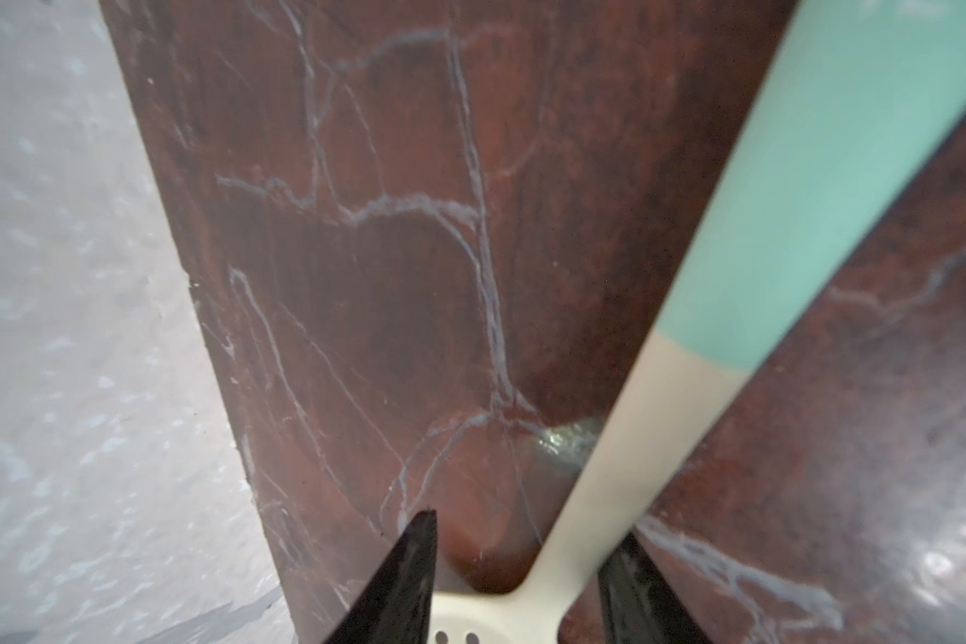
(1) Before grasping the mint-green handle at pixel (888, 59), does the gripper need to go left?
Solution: No
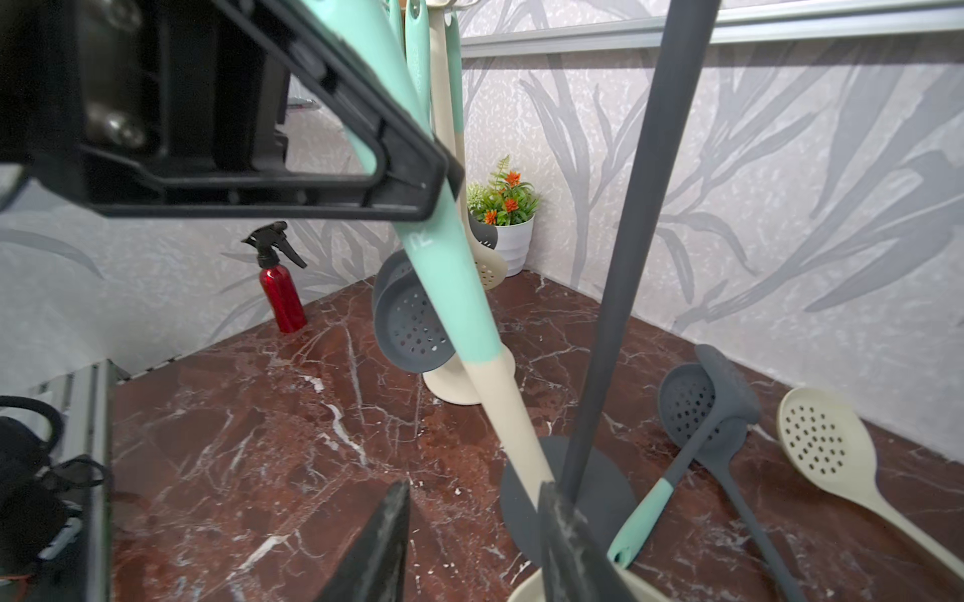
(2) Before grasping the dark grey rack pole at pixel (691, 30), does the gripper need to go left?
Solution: No
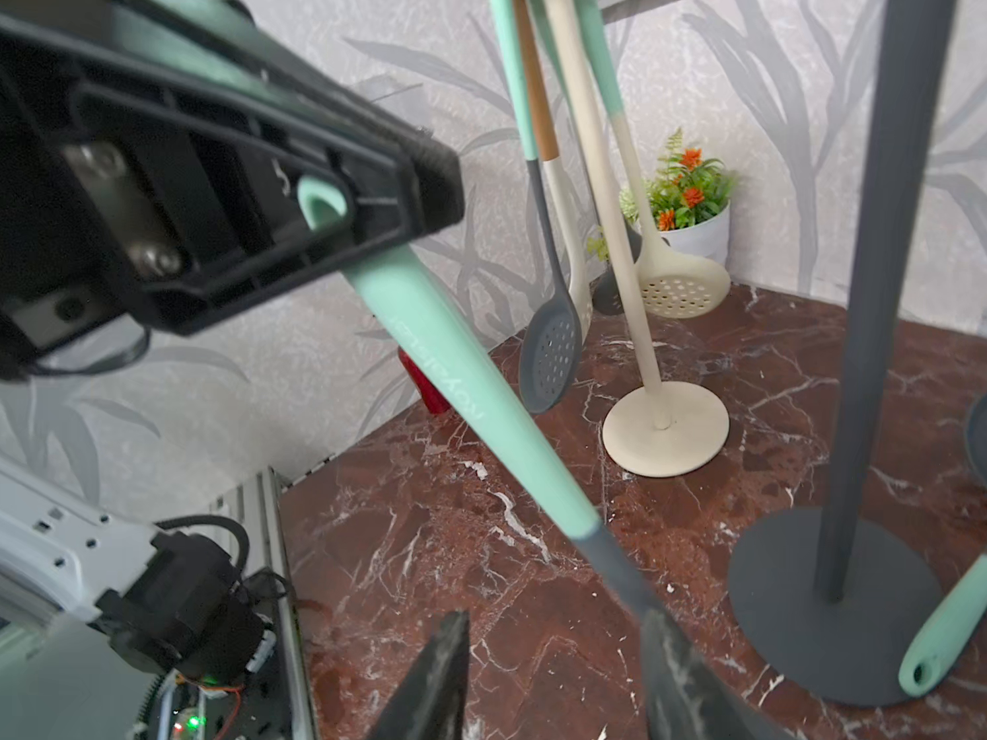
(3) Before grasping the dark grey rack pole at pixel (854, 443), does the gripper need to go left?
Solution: No
